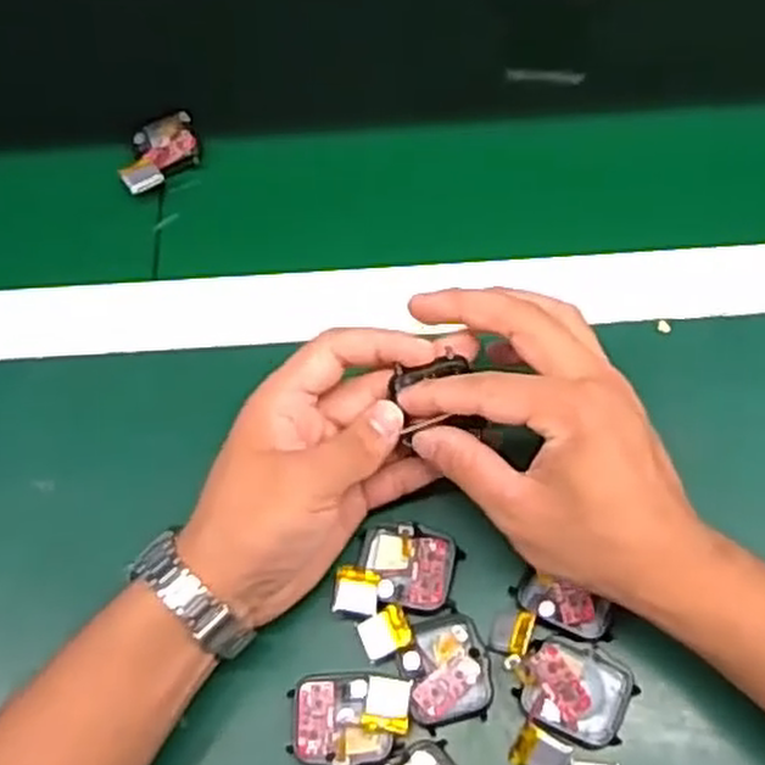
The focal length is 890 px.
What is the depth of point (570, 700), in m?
0.377
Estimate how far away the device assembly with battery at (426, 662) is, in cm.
39.2
